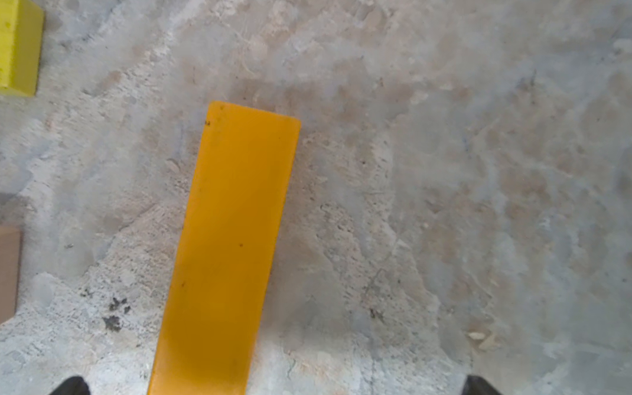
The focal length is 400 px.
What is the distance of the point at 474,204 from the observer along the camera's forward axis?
0.466ft

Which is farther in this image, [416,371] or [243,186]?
[416,371]

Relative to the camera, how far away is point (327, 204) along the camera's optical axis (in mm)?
138

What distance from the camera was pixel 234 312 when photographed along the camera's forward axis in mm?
123

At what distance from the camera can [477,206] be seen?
142 millimetres

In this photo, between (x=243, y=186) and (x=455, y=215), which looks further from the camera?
(x=455, y=215)

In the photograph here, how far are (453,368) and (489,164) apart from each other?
2.55 inches

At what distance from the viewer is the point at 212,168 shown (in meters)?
0.12

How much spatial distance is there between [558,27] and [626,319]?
9.3 cm

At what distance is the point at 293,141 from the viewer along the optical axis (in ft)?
0.40

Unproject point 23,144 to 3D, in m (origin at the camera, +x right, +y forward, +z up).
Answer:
(-0.104, 0.129, 0.017)

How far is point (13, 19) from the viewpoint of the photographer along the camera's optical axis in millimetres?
114

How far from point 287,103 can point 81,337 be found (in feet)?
0.34

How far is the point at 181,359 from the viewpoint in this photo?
0.12m

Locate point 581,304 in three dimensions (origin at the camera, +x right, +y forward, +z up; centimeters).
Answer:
(8.6, 14.6, -3.2)

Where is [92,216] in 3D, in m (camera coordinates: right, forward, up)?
(-0.079, 0.132, -0.006)

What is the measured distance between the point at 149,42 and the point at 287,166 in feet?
0.22

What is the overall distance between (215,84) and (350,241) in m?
0.07

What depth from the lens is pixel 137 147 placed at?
13.3 centimetres
